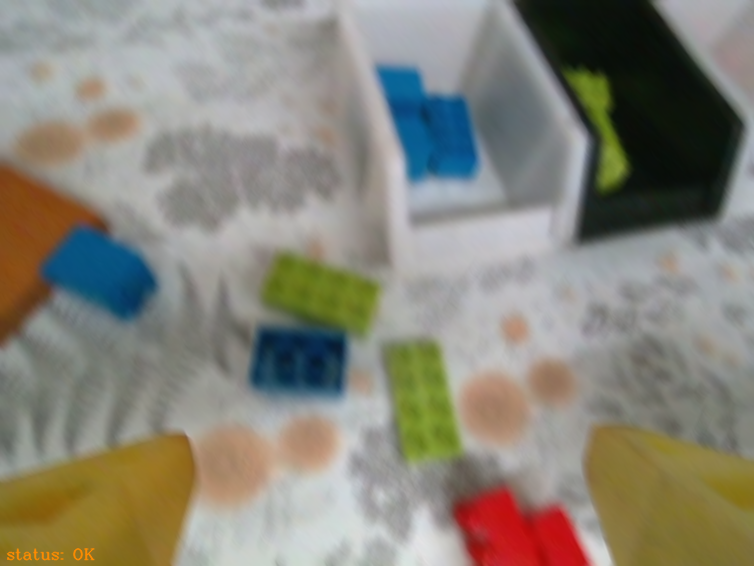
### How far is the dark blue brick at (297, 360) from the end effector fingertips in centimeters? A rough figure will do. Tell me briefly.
About 15 centimetres from the dark blue brick at (297, 360).

